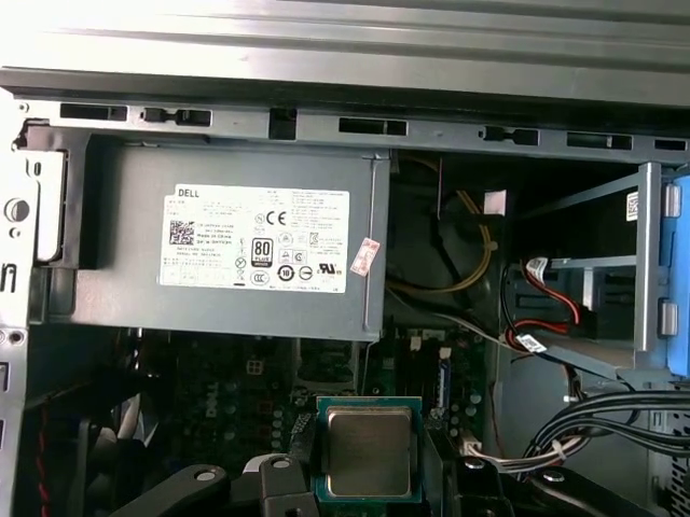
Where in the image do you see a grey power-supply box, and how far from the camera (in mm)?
(238,253), 178 mm

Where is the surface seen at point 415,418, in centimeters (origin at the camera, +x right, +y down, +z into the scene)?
(2.6, 5.5, 15.2)

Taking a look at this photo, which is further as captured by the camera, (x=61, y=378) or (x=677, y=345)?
(x=61, y=378)

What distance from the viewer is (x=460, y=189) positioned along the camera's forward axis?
18.3 cm

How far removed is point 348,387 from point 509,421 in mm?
129

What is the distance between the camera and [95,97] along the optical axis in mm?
168

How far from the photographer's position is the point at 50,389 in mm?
183

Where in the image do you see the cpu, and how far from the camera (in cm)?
[370, 449], 15.0 cm

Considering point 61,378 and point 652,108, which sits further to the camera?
point 61,378

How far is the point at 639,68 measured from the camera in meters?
0.168

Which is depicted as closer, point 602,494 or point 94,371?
point 602,494

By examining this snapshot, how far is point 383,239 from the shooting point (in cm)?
17.8

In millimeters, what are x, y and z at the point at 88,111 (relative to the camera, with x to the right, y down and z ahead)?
(-103, -62, 171)

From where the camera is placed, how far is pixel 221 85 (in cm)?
16.5

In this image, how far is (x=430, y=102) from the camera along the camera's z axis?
0.542ft

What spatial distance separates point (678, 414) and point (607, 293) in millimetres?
107

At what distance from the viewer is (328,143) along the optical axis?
0.567ft

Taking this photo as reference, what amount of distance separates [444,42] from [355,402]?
142 millimetres

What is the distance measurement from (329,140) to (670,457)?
36.3 cm
